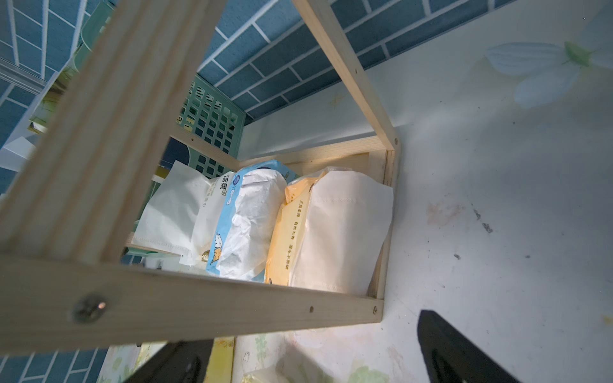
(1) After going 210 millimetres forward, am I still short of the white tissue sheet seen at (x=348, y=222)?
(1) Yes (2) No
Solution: 2
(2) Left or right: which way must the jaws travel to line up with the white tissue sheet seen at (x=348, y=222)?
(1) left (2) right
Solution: 2
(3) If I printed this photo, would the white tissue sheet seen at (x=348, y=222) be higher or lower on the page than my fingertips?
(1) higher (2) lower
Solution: 1
